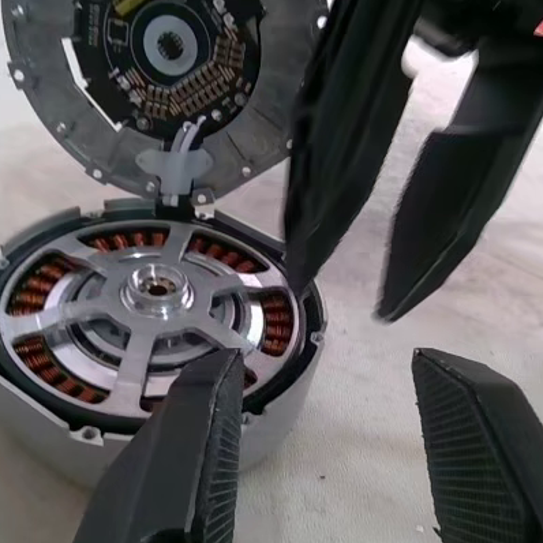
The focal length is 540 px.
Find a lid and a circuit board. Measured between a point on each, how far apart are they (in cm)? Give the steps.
Lid: pixel (165, 89), depth ≈ 15.0 cm
Circuit board: pixel (168, 57), depth ≈ 14.4 cm
Gap in the image plane ≈ 0.6 cm
Depth gap = 15.0 − 14.4 = 0.6 cm
Distance = √(gap in the image plane² + depth gap²) = √(0.6² + 0.6²) = 0.8 cm
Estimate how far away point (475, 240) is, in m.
0.133
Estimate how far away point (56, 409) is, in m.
0.122
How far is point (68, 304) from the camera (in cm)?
14.2
